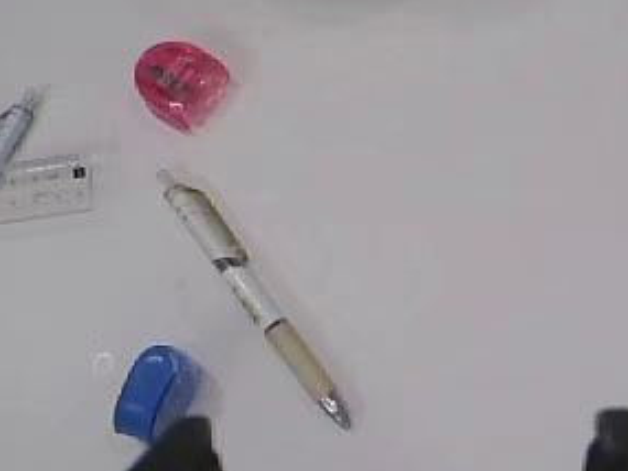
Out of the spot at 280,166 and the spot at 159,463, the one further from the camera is the spot at 280,166.
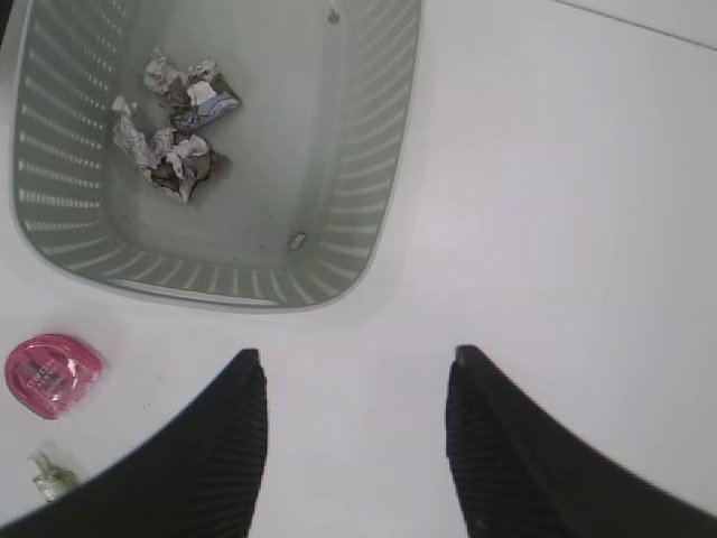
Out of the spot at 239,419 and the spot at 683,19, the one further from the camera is the spot at 683,19.
